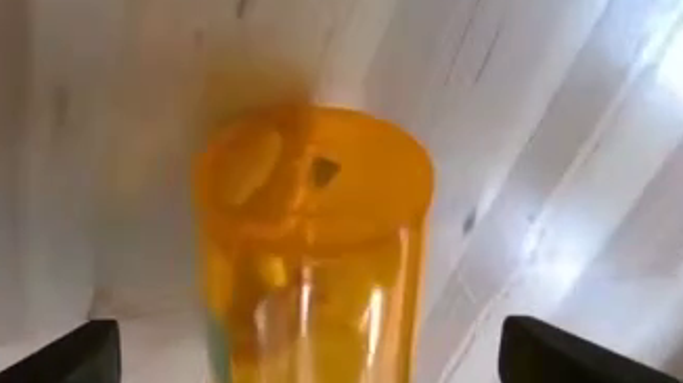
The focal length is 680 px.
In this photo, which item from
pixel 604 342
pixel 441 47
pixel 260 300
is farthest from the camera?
pixel 604 342

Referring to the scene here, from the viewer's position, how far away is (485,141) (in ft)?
0.493

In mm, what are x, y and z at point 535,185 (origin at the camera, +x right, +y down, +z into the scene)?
(45, -1, 167)

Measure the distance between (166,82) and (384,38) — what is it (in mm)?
39

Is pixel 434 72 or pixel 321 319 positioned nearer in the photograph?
pixel 321 319

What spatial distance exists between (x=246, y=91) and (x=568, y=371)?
6.7 centimetres

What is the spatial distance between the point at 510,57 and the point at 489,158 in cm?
2.5

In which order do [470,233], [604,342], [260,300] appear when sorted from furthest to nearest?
[604,342], [470,233], [260,300]

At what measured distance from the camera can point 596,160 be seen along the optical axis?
0.169 metres

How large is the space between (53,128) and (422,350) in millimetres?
126

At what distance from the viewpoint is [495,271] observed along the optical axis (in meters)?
0.185

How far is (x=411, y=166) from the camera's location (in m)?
0.115

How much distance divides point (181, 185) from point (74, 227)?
0.071 ft

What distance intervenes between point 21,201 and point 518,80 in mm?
98

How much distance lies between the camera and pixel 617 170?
17.5 centimetres

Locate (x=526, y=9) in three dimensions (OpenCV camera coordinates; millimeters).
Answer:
(33, -33, 131)

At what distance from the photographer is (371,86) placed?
5.05 inches

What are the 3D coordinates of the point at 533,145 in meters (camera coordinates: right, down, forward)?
(0.042, -0.010, 0.157)

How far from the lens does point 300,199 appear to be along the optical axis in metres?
0.107

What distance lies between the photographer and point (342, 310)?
0.347 feet

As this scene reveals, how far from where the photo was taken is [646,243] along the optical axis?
0.204 metres

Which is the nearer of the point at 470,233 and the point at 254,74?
the point at 254,74
